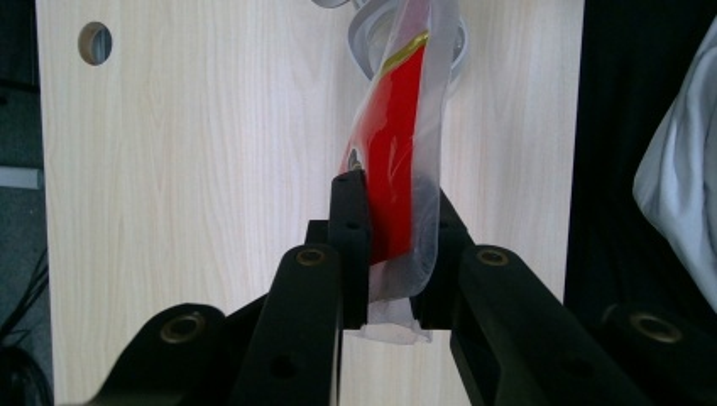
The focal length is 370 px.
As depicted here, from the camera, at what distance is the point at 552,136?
324 mm

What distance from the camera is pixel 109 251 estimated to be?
17.32 inches

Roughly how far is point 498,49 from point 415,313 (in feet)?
1.02

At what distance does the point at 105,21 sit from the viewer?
0.42 meters

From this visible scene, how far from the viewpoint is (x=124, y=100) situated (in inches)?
16.50

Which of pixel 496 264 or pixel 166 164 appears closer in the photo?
pixel 496 264

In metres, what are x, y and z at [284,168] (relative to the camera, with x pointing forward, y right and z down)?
(0.381, -0.075, -0.036)

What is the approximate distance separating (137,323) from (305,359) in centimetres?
47.9

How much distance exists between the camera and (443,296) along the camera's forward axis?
0.09 m

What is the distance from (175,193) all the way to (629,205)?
49.3cm

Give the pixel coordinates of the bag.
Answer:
[398,185]

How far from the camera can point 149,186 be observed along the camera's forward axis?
1.378 feet

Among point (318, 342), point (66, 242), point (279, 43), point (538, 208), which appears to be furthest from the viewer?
point (66, 242)

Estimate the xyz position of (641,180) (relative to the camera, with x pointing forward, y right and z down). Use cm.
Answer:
(36.4, 28.6, -2.2)

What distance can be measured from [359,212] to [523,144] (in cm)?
28.4

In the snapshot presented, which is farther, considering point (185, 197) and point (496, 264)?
point (185, 197)

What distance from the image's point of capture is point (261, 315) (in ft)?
0.20

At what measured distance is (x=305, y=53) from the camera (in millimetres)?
367
